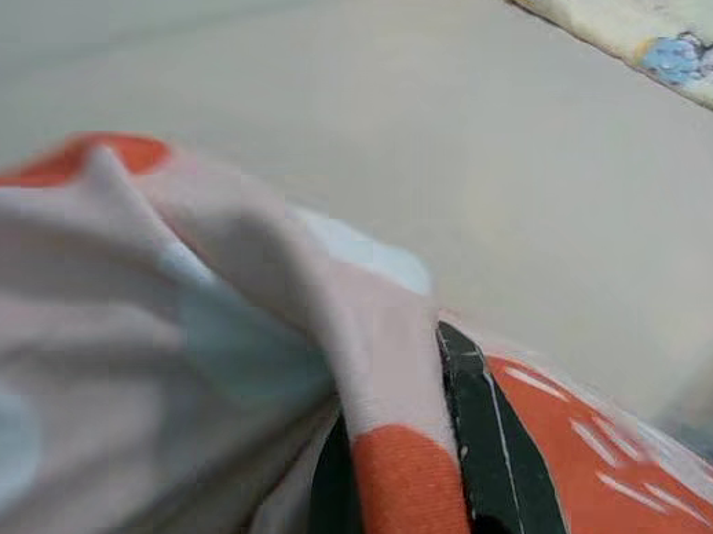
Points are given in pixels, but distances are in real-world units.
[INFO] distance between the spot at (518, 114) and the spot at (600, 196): 19 cm.
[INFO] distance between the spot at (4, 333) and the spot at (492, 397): 8 cm.
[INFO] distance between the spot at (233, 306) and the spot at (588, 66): 110 cm.
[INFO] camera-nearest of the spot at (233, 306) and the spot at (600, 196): The spot at (233, 306).
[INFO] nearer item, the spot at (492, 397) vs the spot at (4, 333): The spot at (492, 397).
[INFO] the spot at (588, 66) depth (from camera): 103 cm.
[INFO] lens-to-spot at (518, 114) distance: 88 cm.
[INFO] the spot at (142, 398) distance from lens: 10 cm.
